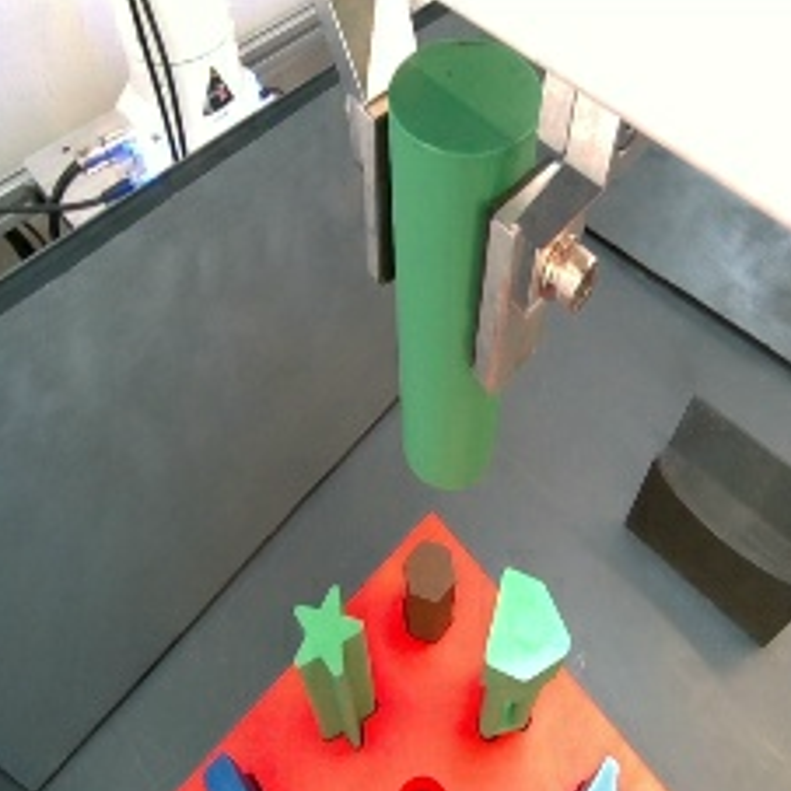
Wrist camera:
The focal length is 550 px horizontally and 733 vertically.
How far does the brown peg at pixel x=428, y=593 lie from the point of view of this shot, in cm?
Depth: 32.9 centimetres.
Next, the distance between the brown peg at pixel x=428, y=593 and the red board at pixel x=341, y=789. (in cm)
My estimate is 10.2 centimetres.
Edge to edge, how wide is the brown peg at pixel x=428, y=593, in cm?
Approximately 2.7 centimetres.
